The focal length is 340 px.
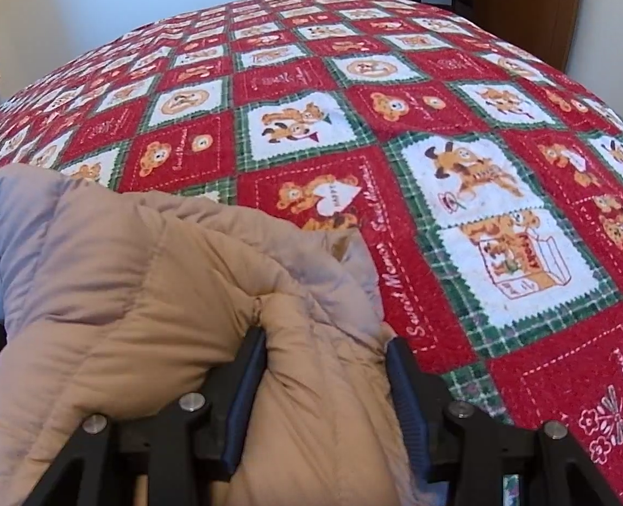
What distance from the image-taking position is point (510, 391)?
109mm

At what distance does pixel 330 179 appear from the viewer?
0.647 ft

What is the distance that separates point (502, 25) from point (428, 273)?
6.755ft

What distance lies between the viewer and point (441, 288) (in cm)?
14.4

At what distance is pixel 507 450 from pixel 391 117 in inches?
9.24

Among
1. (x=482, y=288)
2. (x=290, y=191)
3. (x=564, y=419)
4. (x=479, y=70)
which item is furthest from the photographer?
(x=479, y=70)

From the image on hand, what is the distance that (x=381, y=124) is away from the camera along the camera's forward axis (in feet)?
0.756

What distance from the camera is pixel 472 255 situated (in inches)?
6.00

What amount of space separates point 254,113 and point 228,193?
0.102 metres

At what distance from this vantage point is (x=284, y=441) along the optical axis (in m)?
0.076

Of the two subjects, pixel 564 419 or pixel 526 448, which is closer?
pixel 526 448

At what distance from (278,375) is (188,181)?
6.62 inches

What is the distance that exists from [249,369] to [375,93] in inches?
10.20

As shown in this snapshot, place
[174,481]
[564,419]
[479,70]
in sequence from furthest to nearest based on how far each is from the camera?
[479,70], [564,419], [174,481]

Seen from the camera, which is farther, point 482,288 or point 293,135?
point 293,135

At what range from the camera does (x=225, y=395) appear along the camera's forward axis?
3.02 inches

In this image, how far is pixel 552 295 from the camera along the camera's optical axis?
0.432ft

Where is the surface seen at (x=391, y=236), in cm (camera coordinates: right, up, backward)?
(4.1, 0.8, -16.5)

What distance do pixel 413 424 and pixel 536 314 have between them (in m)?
0.096

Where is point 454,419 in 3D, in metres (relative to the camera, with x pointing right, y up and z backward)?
(0.035, -0.041, -0.068)

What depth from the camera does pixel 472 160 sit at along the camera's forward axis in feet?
0.640

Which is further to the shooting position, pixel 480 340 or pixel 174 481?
pixel 480 340

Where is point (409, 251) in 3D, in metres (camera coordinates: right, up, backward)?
(0.048, 0.001, -0.158)
